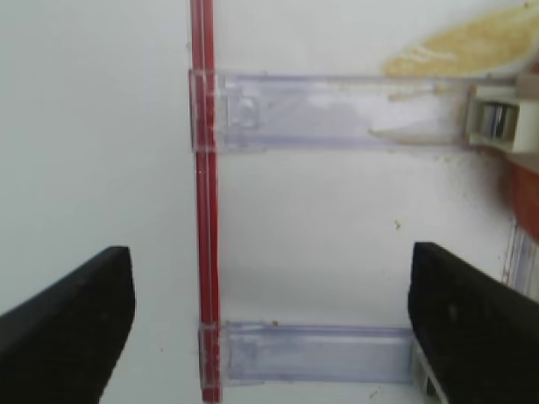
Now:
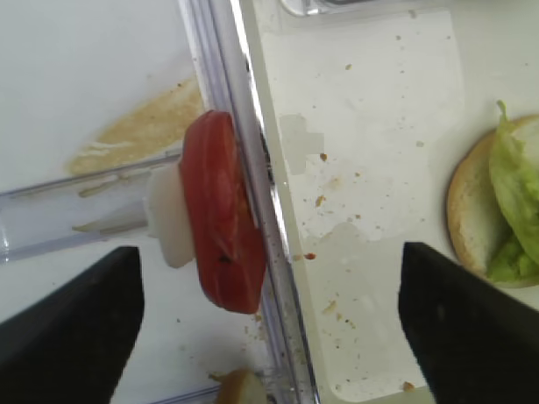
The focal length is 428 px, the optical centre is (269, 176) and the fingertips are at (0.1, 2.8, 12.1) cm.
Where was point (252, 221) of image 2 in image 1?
out of view
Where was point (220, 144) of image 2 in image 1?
out of view
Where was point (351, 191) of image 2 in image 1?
out of view
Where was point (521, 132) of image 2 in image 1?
out of view
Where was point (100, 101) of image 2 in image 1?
[443, 2]
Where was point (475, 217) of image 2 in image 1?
out of view
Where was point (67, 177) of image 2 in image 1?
[381, 76]
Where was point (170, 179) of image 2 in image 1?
out of view
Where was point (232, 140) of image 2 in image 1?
out of view
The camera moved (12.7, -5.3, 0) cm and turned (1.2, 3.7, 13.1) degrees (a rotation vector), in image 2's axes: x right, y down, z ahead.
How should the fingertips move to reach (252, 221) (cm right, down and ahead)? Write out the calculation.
Match in image 1: out of view, so can't triangulate
Depth ≈ 18.8 cm
Right of the camera = (x − centre x) × depth ÷ focal length = (252 − 269) × 18.8 ÷ 428 = -0.7 cm
Down from the camera = (y − centre y) × depth ÷ focal length = (221 − 176) × 18.8 ÷ 428 = 2.0 cm
From the fingertips = (right, down, depth) − fingertips = (-0.7, 2.0, 18.8) − (0.1, 2.8, 12.1) = (-0.8, -0.8, 6.7) cm
Between the fingers? no
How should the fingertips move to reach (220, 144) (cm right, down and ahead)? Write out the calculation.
Match in image 1: out of view, so can't triangulate
Depth ≈ 15.8 cm
Right of the camera = (x − centre x) × depth ÷ focal length = (220 − 269) × 15.8 ÷ 428 = -1.8 cm
Down from the camera = (y − centre y) × depth ÷ focal length = (144 − 176) × 15.8 ÷ 428 = -1.2 cm
From the fingertips = (right, down, depth) − fingertips = (-1.8, -1.2, 15.8) − (0.1, 2.8, 12.1) = (-1.9, -4.0, 3.7) cm
Between the fingers? no
